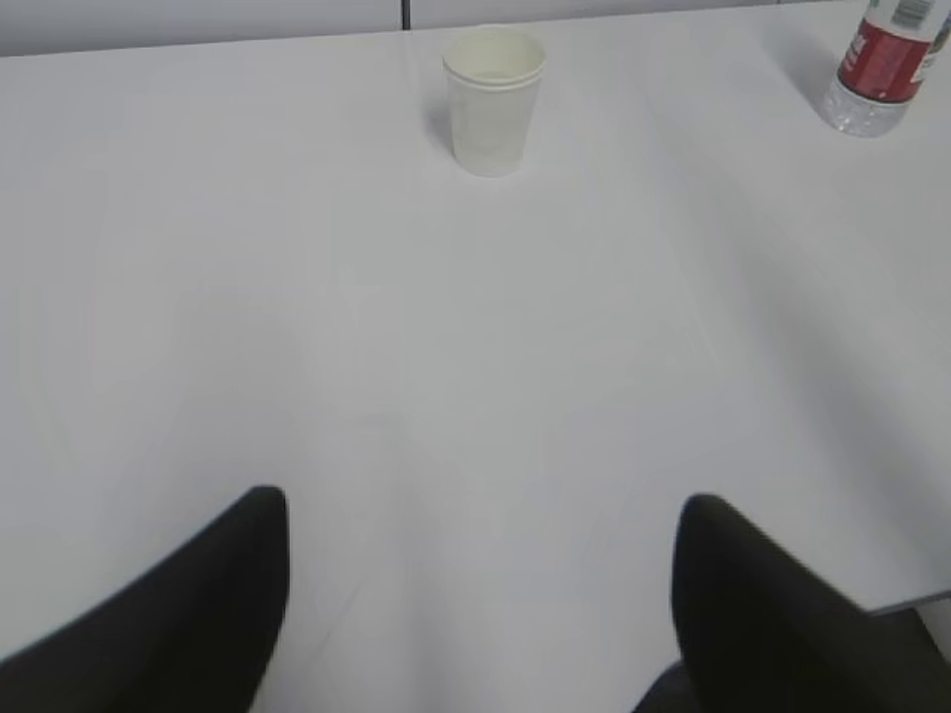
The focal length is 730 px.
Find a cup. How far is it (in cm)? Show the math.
Location: (494, 63)
Opposite edges: (449, 90), (531, 110)
Span in the image = √((531 − 449)² + (110 − 90)²) = 84 px
Physical span ≈ 5.3 cm
Distance from the camera = focal length × physical span ÷ span in the image = 730 × 5.3 ÷ 84 = 46.1 cm
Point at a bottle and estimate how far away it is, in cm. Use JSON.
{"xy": [896, 45], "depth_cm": 48.3}
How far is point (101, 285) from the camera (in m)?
0.416
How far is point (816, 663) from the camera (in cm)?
7.6
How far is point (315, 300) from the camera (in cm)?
41.5
